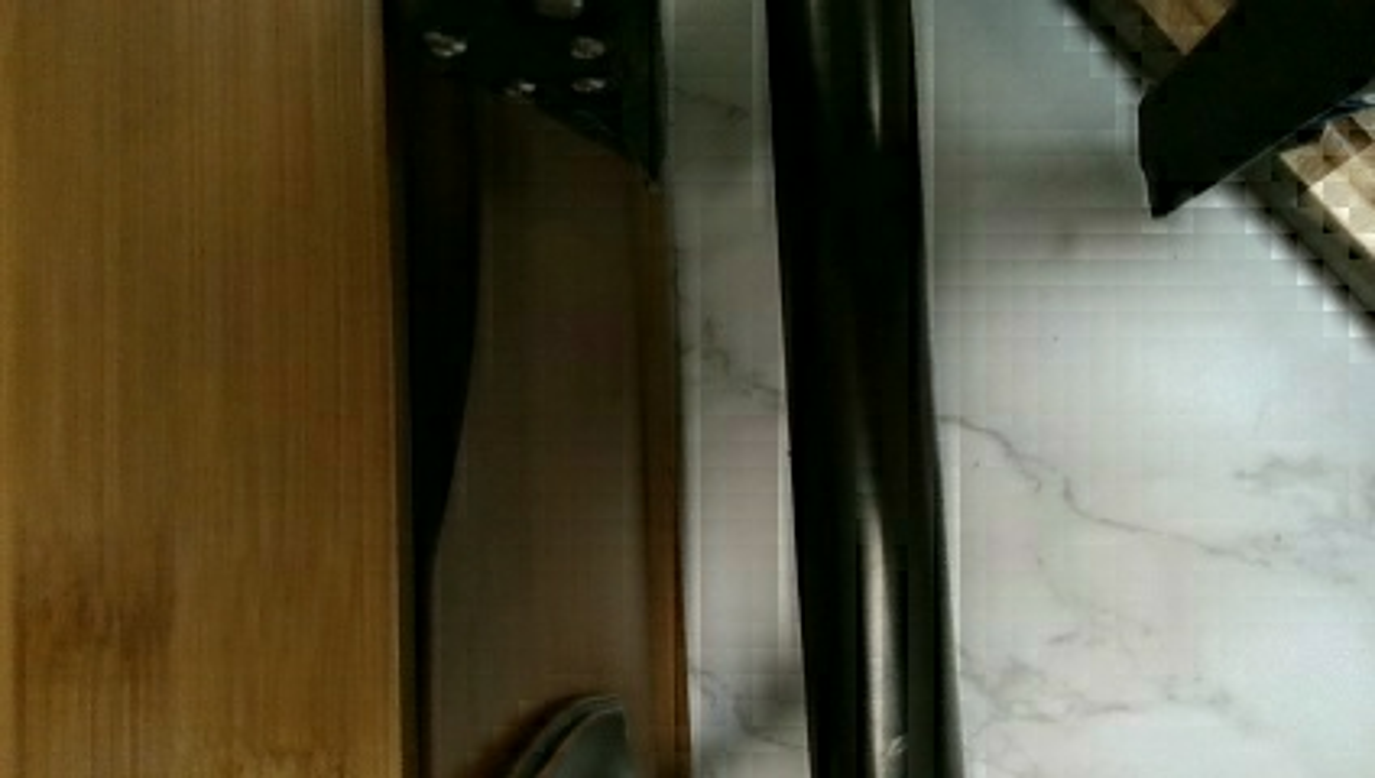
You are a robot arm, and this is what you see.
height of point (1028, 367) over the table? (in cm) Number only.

0

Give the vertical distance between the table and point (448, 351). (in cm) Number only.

11

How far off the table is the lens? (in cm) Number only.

23

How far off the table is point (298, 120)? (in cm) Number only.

13

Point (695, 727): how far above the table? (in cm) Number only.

0

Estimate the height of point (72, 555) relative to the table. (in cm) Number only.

13

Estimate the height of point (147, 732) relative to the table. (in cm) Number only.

13

